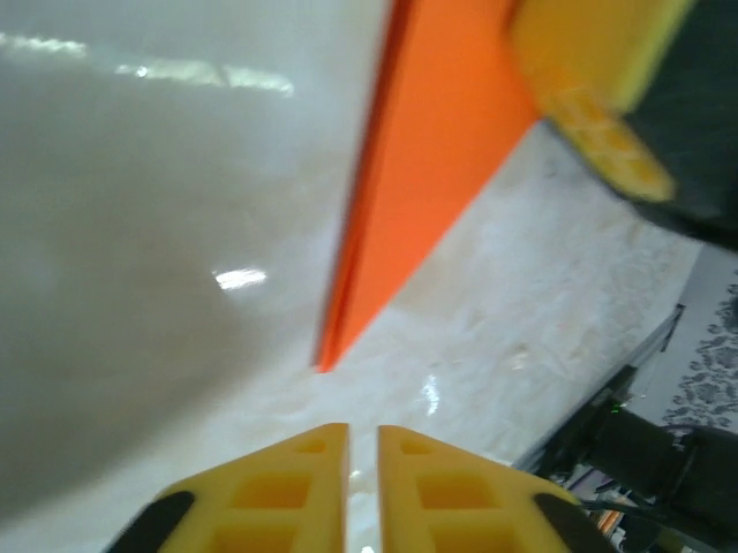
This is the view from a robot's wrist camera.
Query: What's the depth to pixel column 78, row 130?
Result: About 6.3 centimeters.
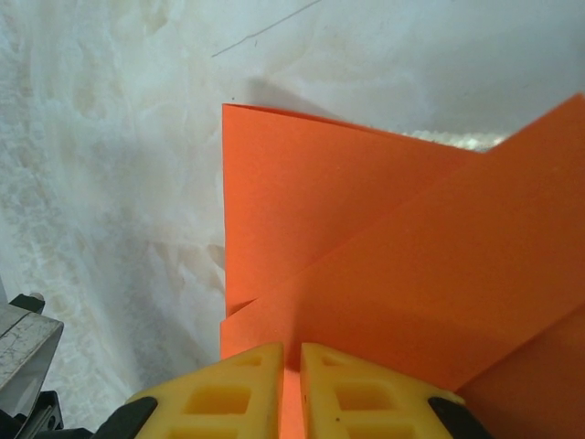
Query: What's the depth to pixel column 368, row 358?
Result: About 7.6 centimeters.
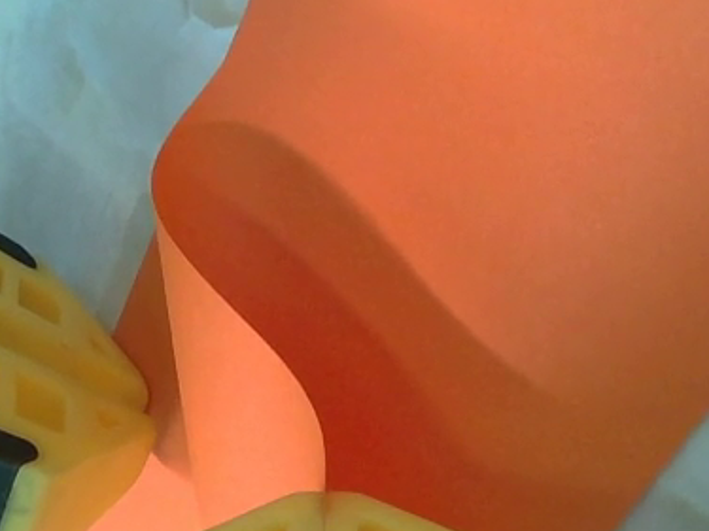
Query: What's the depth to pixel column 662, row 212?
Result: About 9.1 centimeters.
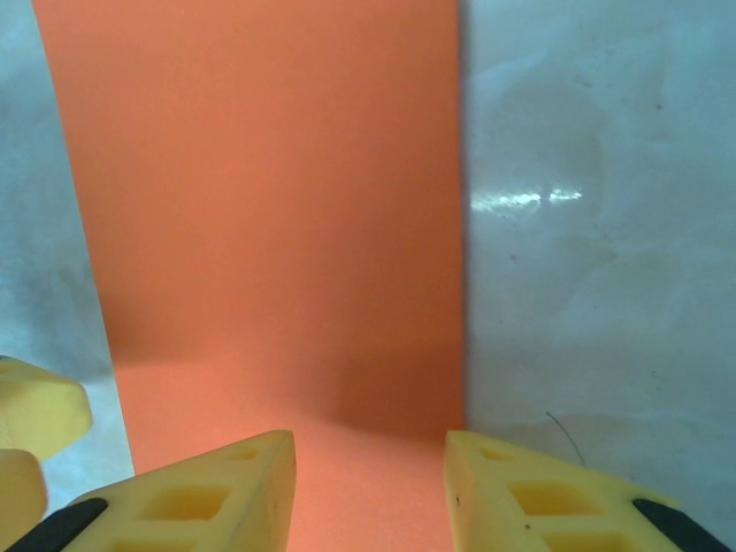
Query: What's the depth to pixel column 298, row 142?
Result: About 10.0 centimeters.
